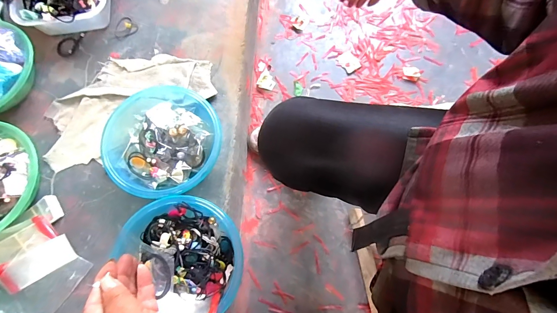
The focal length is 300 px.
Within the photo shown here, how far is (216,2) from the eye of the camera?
0.76m

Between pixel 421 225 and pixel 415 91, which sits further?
pixel 415 91

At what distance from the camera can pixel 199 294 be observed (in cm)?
51.5

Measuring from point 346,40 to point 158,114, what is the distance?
0.65 meters

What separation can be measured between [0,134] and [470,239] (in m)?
0.79

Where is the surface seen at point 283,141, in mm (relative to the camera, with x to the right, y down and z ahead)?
(7, -19, 369)

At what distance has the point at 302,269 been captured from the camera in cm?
74.7

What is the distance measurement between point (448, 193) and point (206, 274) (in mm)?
438

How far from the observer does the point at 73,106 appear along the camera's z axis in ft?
2.19

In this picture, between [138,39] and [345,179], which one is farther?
[138,39]

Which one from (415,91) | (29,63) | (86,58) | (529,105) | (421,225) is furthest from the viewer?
(415,91)

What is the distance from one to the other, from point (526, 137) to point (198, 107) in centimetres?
55.7

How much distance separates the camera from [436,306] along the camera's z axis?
0.688ft

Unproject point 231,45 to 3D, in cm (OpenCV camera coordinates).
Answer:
(-11.3, -27.0, 71.6)

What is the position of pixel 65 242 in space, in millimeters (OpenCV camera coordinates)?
(-406, 163, 563)

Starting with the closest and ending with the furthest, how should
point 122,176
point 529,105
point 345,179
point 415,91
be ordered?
1. point 529,105
2. point 345,179
3. point 122,176
4. point 415,91

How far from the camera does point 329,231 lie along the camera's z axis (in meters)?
0.77

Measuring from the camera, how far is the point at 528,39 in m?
0.20

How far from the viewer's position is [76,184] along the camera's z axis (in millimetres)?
618

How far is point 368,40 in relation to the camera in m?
0.95

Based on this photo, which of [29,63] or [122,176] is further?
[29,63]

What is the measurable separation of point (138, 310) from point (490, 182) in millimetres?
281

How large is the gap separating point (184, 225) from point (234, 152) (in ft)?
0.60
